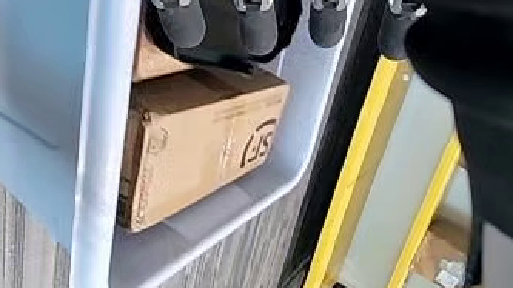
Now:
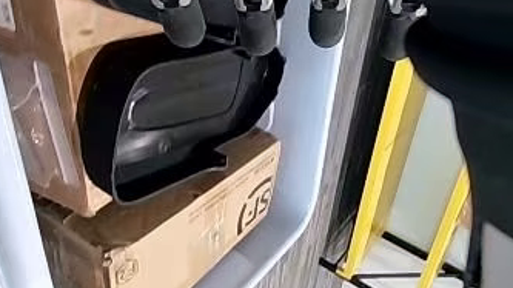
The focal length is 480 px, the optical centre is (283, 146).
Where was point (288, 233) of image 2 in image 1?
[280, 183]
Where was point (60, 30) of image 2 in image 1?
out of view
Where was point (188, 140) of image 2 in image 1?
[223, 41]
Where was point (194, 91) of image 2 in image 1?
out of view
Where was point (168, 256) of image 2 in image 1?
[189, 148]
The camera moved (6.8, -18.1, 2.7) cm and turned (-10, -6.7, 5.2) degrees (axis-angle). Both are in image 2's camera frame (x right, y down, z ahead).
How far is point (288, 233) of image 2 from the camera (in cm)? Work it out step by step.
Same point in image 1: (280, 183)
Lens distortion: small
Without the rotation = (280, 183) rotated by (10, 6.7, -5.2) degrees = (336, 97)
Disparity in y = 97 - 233 = -136 px
Pixels from centre = 97 - 146 = -49 px
Depth = (focal length * move down - pixels from centre * move ahead) / disparity = (480 * (-18.1) - (-49) * 2.7) / (-136) = (-8688 - (-132.3)) / (-136) = -8555.7 / (-136) = 62.9 cm
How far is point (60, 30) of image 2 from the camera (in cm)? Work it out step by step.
Same point in image 1: out of view, so can't triangulate
Depth ~ 31.4 cm
